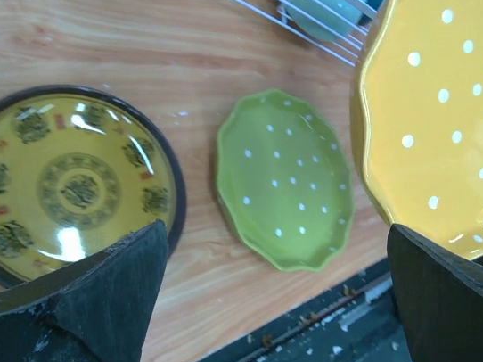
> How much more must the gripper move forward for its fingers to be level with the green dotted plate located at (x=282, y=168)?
19.5 cm
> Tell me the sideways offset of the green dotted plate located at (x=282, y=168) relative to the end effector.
right by 0.3 cm
